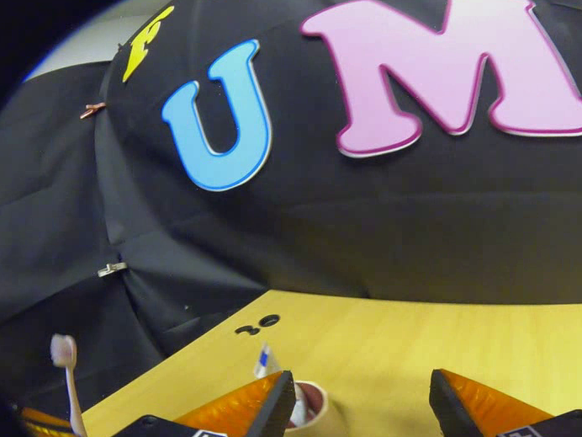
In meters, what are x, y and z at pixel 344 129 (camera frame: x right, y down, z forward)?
(0.074, -0.156, 0.387)

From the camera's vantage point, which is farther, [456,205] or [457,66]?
[456,205]

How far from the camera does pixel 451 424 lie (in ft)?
0.22

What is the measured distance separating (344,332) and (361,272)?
0.14m

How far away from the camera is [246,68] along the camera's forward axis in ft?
1.42

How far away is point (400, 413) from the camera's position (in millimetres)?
212

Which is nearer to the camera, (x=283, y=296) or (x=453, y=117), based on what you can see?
(x=453, y=117)

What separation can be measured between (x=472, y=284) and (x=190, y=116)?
0.69 meters

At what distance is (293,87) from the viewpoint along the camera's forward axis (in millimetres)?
404

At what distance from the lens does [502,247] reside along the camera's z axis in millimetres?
306

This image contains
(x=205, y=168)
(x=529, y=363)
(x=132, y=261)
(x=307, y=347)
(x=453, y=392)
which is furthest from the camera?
(x=132, y=261)

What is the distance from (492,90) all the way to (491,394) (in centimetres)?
36.4

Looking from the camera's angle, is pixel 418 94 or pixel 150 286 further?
pixel 150 286

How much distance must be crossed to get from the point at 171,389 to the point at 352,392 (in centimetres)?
34.2

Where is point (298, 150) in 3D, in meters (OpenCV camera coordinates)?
(0.008, -0.133, 0.455)

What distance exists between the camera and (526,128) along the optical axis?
226mm

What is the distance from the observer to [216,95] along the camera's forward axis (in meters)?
0.50

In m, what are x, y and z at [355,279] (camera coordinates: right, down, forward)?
(0.128, 0.138, 0.520)

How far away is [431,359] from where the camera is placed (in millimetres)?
285

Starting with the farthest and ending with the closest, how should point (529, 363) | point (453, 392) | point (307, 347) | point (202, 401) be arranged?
1. point (307, 347)
2. point (202, 401)
3. point (529, 363)
4. point (453, 392)

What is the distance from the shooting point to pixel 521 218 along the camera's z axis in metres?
0.27

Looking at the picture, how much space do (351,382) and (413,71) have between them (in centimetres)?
48.9

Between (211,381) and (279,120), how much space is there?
0.52m
